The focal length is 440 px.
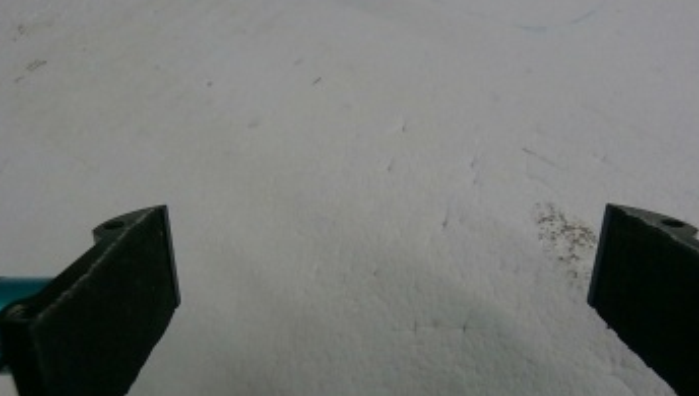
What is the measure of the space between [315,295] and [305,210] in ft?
0.097

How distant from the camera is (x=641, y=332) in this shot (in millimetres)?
84

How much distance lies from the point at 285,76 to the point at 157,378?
0.395ft

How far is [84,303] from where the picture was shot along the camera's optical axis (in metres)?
0.063

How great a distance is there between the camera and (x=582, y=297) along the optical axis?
0.408ft

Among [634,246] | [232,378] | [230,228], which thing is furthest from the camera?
[230,228]

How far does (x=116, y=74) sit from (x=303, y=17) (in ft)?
0.280

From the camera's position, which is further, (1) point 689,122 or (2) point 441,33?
(2) point 441,33

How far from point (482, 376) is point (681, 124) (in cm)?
11.8

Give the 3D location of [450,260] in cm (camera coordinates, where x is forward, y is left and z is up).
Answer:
(13.2, -3.0, -1.9)

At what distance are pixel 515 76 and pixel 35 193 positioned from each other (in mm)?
182

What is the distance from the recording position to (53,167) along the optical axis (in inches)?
6.14

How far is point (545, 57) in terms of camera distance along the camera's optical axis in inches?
7.11

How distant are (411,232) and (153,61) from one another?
13.4cm

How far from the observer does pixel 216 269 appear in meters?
0.132

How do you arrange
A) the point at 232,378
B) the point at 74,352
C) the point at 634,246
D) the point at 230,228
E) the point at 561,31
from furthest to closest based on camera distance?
the point at 561,31
the point at 230,228
the point at 232,378
the point at 634,246
the point at 74,352

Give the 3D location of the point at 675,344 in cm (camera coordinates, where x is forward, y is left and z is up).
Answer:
(7.7, -5.6, -2.5)

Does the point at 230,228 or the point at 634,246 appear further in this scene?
the point at 230,228

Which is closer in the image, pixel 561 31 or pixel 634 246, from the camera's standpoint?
pixel 634 246

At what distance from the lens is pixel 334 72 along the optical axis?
180mm

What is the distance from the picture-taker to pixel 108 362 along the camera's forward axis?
0.068m

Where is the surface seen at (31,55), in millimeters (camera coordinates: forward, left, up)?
(194, 144, 64)

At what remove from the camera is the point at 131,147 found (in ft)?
0.526
